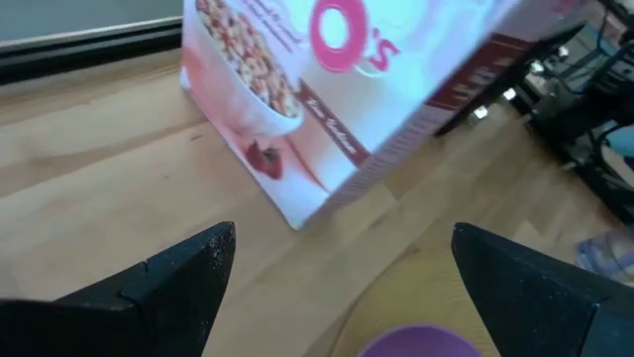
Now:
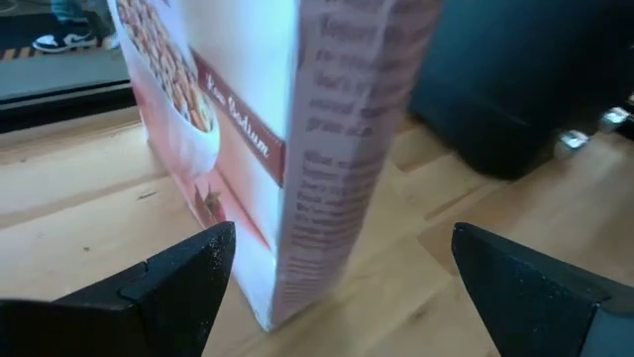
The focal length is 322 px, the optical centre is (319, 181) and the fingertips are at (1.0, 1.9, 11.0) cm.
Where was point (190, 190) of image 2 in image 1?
[243, 140]
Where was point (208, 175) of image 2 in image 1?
[273, 137]
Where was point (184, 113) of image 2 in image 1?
[262, 97]
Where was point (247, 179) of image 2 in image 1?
[317, 150]
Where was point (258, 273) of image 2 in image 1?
[303, 198]
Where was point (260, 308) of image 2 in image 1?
[295, 216]
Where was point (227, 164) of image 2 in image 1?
[299, 138]
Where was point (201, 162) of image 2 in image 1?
[268, 129]
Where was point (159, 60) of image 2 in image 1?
[244, 57]
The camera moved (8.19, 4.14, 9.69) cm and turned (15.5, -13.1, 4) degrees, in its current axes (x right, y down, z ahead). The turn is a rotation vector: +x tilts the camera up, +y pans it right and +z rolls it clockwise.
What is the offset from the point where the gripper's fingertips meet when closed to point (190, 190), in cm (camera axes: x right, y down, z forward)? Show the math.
Same point in image 1: (243, 140)
Lens distortion: small
With the camera's turn undone = (243, 140) rotated by (-15.5, 13.1, -4) degrees = (319, 231)
Parallax in x = 319 - 190 = 129 px
Pixels from centre = 319 - 319 = 0 px
Depth = (focal length · move right - pixels from centre · move ahead) / parallax = (322 · 8.19 - 0 · 9.69) / 129 = (2637.18 - 0) / 129 = 2637.18 / 129 = 20.4 cm
Right of the camera = (x - centre x) · depth / focal length = (190 - 319) · 20.4 / 322 = -8.2 cm
Down from the camera = (y - centre y) · depth / focal length = (190 - 181) · 20.4 / 322 = 0.6 cm
From the fingertips = (right, down, depth) - fingertips = (-8.2, 0.6, 20.4) - (1.0, 1.9, 11.0) = (-9.2, -1.3, 9.4) cm
Would closing now pinch that exact spot? no
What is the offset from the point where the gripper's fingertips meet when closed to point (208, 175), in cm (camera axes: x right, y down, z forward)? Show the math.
Same point in image 1: (273, 137)
Lens distortion: small
With the camera's turn undone = (273, 137) rotated by (-15.5, 13.1, -4) degrees = (348, 226)
Parallax in x = 348 - 208 = 140 px
Pixels from centre = 348 - 319 = 29 px
Depth = (focal length · move right - pixels from centre · move ahead) / parallax = (322 · 8.19 - 29 · 9.69) / 140 = (2637.18 - 281.01) / 140 = 2356.17 / 140 = 16.8 cm
Right of the camera = (x - centre x) · depth / focal length = (208 - 319) · 16.8 / 322 = -5.8 cm
Down from the camera = (y - centre y) · depth / focal length = (175 - 181) · 16.8 / 322 = -0.3 cm
From the fingertips = (right, down, depth) - fingertips = (-5.8, -0.3, 16.8) - (1.0, 1.9, 11.0) = (-6.8, -2.2, 5.8) cm
Would closing now pinch that exact spot? no
